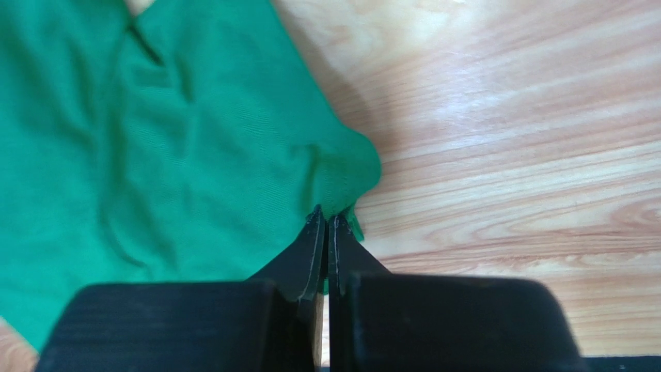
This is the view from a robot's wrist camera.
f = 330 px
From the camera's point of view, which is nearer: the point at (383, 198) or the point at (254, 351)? The point at (254, 351).
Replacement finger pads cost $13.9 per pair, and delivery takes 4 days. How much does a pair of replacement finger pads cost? A pair of replacement finger pads costs $13.9.
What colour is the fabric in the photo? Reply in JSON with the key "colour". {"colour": "green"}
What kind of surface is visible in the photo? It is a light brown surface with a wood grain pattern.
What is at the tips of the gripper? The gripper's tips are at the edge of a piece of cloth.
